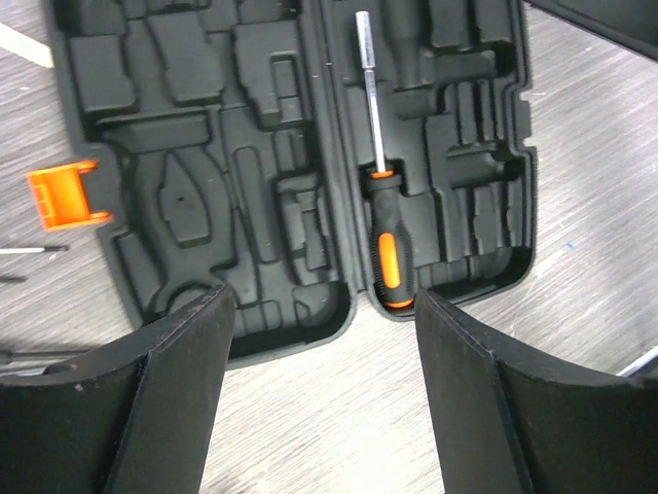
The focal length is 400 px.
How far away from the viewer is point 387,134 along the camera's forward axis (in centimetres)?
27.3

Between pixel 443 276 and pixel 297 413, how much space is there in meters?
0.159

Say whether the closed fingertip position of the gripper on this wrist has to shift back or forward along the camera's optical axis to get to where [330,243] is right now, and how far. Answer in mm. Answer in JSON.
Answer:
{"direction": "forward", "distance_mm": 129}

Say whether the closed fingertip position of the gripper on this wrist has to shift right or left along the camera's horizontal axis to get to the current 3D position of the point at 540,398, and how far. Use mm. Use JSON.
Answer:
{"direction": "right", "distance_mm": 35}

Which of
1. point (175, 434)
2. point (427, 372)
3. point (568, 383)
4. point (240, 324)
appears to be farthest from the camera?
point (240, 324)

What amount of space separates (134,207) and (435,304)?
19.2 centimetres

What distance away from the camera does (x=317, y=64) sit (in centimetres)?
24.9

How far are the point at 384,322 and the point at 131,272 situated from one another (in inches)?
7.45

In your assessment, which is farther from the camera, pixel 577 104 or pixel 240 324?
pixel 577 104

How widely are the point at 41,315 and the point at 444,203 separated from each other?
0.282m

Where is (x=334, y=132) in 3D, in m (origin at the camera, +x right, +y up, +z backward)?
(0.004, 0.076, -0.263)

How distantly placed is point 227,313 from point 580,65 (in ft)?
1.181

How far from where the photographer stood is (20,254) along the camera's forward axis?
24.7 cm

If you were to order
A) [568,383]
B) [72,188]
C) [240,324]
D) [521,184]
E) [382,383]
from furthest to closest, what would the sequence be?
[382,383] → [521,184] → [240,324] → [72,188] → [568,383]

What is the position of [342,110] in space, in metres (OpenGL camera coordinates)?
(0.009, 0.089, -0.261)

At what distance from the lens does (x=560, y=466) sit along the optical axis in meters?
0.061

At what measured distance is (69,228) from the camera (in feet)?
0.827

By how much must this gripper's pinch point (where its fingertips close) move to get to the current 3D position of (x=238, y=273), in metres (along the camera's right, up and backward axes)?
(-0.058, 0.001, -0.116)

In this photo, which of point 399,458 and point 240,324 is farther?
point 399,458

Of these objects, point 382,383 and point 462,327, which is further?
point 382,383

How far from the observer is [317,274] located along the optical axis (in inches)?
11.07

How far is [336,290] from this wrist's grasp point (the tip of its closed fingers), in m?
0.147

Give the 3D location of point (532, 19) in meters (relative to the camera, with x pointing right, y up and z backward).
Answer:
(0.161, 0.182, -0.315)

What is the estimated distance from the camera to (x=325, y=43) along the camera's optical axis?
24.9 centimetres

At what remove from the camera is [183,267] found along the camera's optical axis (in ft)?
0.840

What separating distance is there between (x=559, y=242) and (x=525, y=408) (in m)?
0.342

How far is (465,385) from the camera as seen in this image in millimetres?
96
